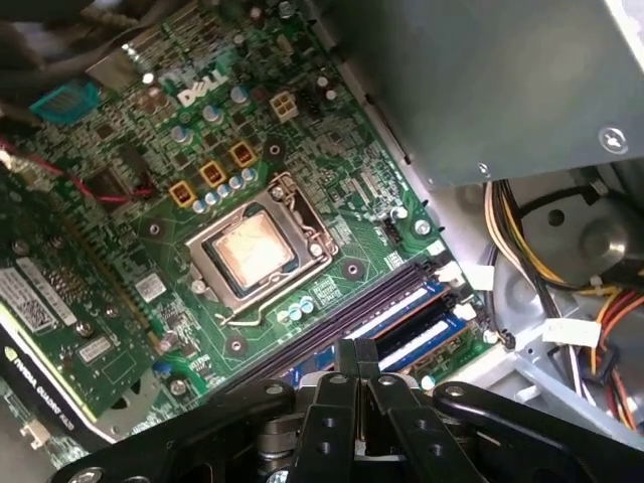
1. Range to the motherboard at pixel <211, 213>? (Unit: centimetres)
About 20.5 centimetres from the camera.
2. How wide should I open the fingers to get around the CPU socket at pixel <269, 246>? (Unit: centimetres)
Something like 6.9 centimetres.
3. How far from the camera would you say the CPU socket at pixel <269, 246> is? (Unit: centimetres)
It's roughly 20.5 centimetres from the lens.
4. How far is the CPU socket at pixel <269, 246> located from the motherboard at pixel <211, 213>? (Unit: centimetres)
Roughly 3.4 centimetres.
